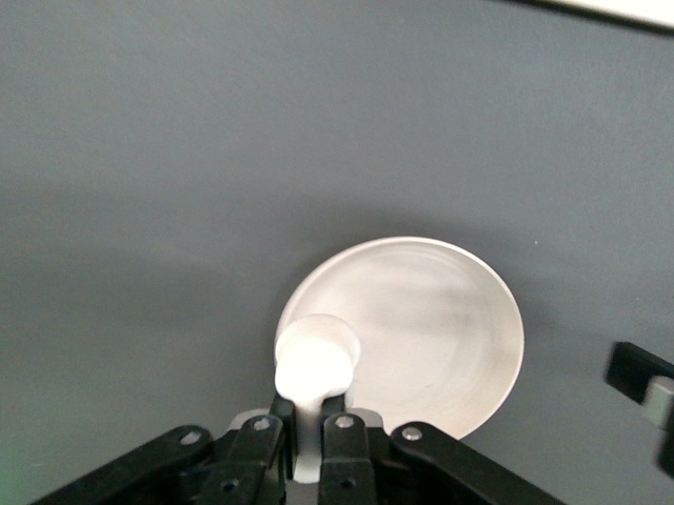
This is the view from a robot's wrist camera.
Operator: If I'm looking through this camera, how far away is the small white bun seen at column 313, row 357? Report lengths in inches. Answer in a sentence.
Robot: The distance between the lens and the small white bun seen at column 313, row 357 is 5.5 inches.
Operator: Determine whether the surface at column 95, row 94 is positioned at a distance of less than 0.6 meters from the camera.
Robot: Yes.
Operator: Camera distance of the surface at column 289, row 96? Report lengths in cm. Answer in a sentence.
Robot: Looking through the camera, the surface at column 289, row 96 is about 29.1 centimeters away.
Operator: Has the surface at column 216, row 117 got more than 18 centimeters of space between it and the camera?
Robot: Yes.
